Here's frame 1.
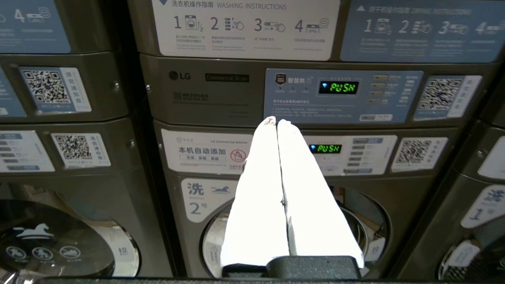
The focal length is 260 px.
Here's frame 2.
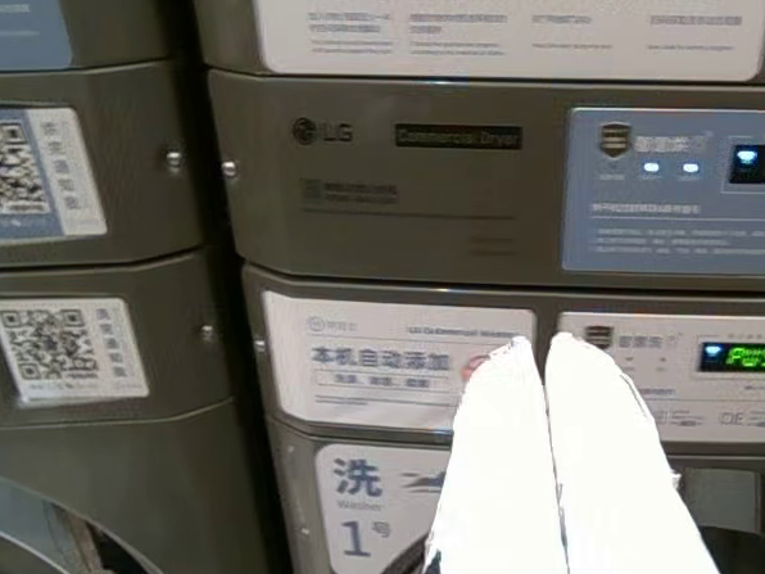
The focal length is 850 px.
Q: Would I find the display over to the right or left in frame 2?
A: right
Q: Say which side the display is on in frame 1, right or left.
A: right
